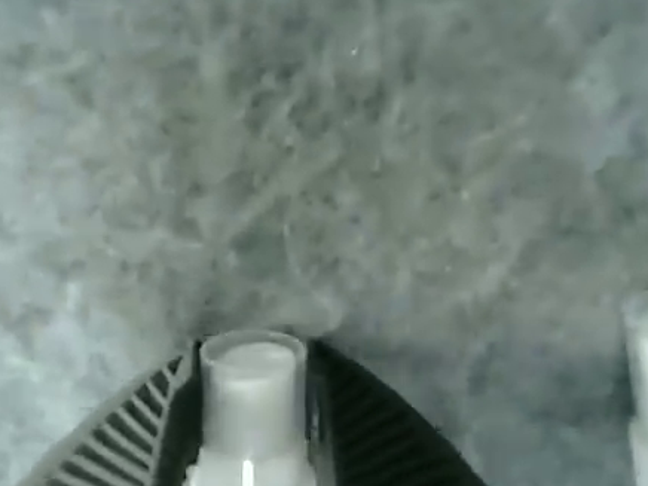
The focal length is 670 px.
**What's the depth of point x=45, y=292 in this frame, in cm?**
11.1

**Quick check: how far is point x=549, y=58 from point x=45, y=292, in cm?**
8.8

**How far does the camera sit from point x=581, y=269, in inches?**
4.5

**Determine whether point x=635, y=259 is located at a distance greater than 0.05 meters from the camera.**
yes

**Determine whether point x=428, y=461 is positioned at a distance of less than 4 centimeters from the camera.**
no

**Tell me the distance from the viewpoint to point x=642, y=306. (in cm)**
11.5

